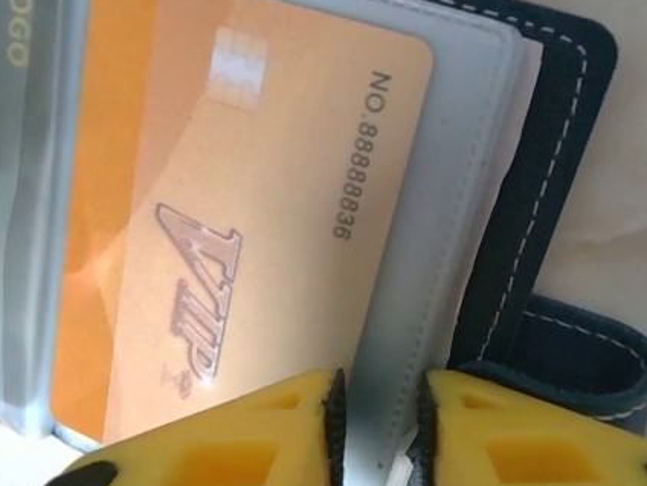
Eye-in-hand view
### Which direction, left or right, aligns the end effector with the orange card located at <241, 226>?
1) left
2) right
1

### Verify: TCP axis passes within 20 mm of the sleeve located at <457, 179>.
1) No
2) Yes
1

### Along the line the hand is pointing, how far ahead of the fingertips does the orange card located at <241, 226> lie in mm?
11 mm

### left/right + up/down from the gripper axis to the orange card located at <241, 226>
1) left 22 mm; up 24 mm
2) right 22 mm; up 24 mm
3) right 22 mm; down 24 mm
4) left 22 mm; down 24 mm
1

